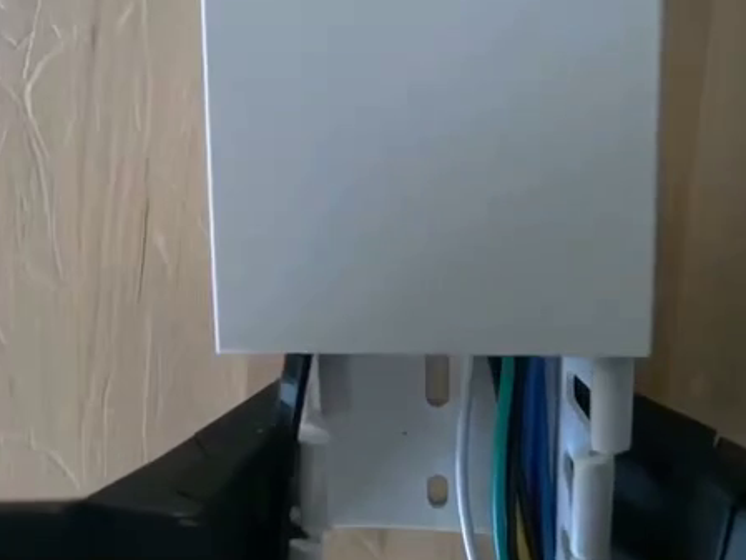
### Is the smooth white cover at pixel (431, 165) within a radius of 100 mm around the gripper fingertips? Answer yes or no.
yes

